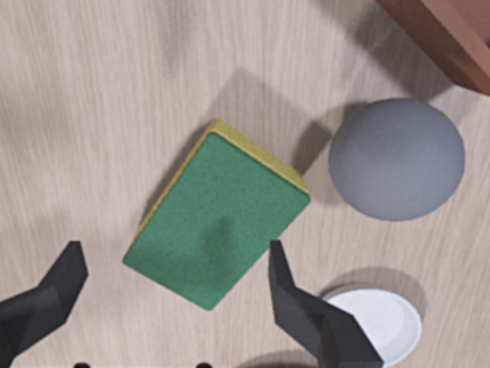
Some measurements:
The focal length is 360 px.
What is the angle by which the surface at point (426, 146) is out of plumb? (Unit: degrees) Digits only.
56

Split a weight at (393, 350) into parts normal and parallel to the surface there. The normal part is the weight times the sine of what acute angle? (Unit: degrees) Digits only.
27

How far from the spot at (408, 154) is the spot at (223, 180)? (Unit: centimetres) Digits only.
9.4

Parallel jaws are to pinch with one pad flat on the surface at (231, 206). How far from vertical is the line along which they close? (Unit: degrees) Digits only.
0

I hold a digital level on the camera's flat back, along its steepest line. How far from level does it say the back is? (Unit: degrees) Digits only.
25

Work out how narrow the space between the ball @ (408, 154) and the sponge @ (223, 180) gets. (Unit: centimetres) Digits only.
1.5

